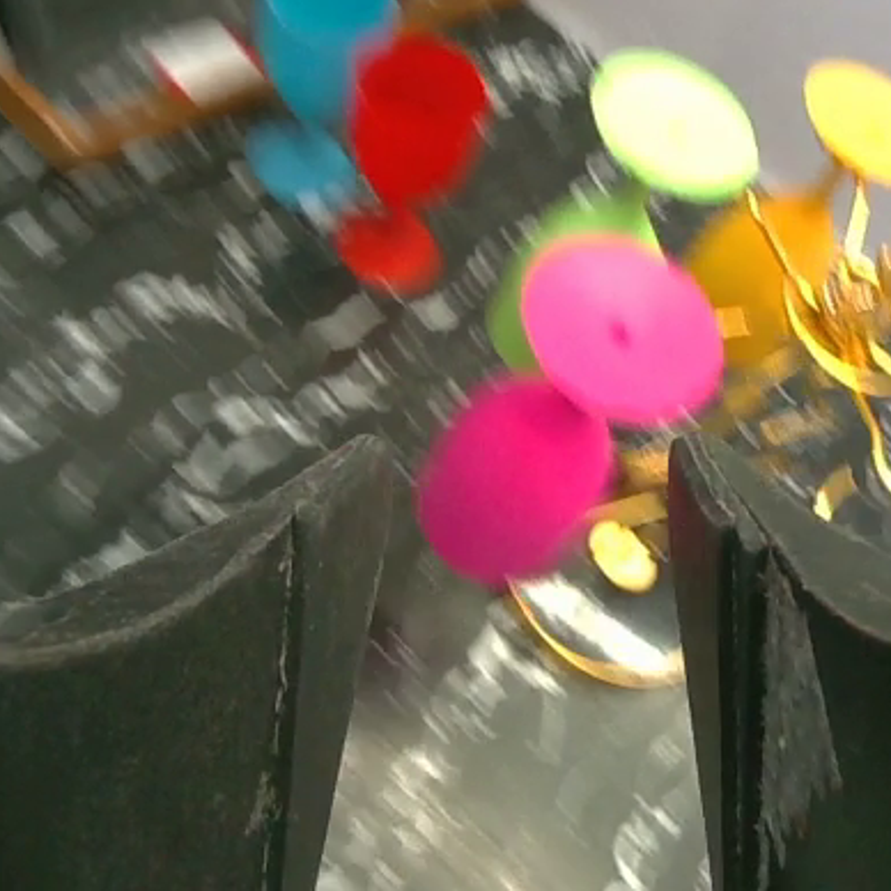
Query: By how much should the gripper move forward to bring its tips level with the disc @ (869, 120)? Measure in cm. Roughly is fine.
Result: approximately 28 centimeters
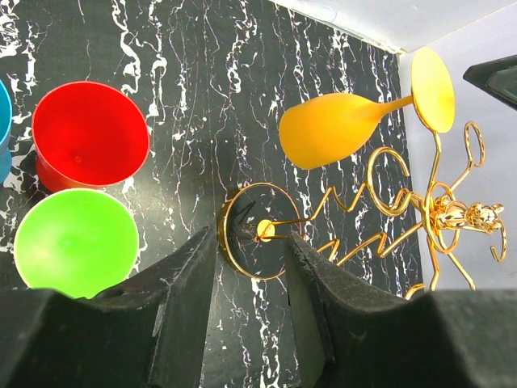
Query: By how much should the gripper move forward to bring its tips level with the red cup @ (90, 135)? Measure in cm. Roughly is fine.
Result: approximately 17 centimeters
